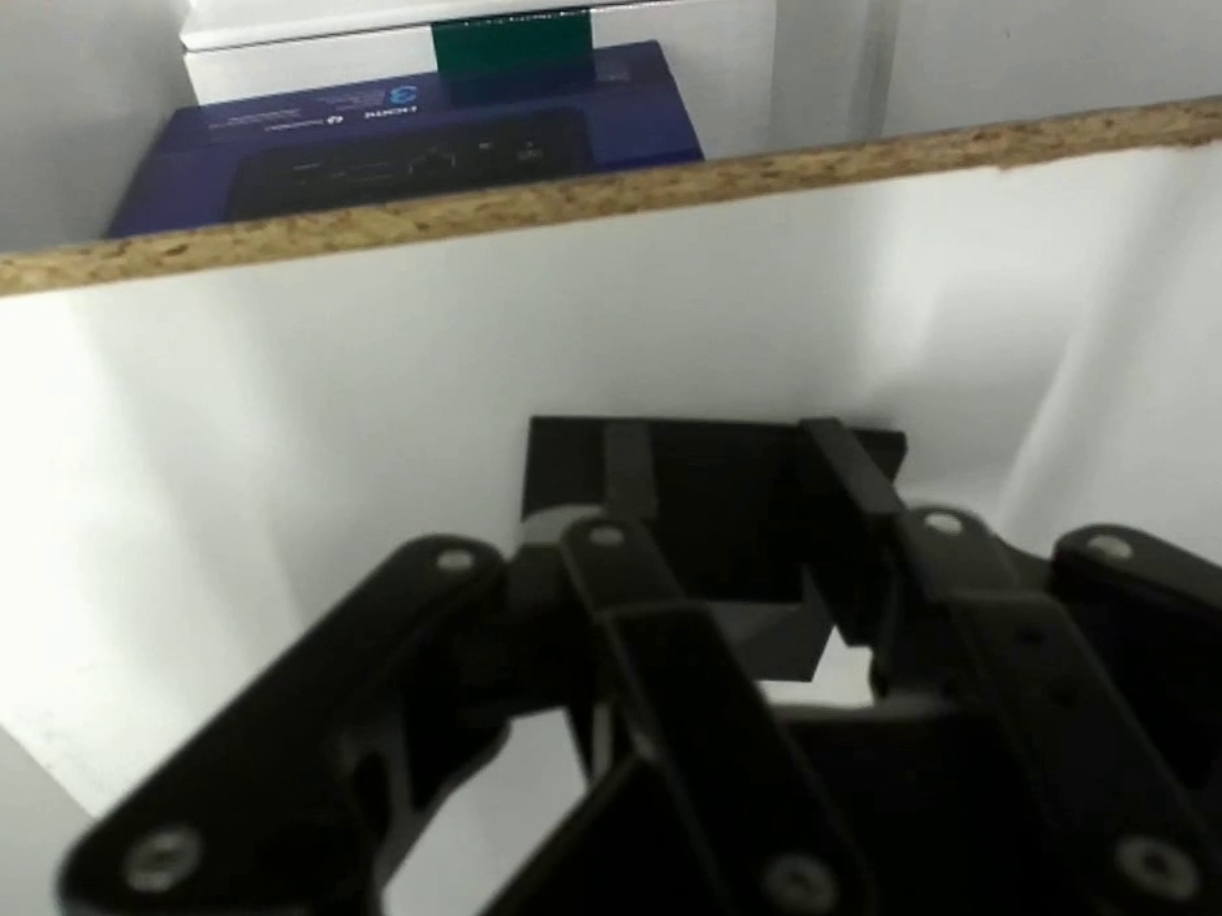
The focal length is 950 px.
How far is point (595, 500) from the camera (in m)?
0.17
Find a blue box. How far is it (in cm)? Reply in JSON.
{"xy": [418, 134], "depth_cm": 30.1}
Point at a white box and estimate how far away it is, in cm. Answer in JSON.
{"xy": [267, 47], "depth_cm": 32.9}
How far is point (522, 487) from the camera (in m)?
0.17
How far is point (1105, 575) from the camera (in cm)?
11.7
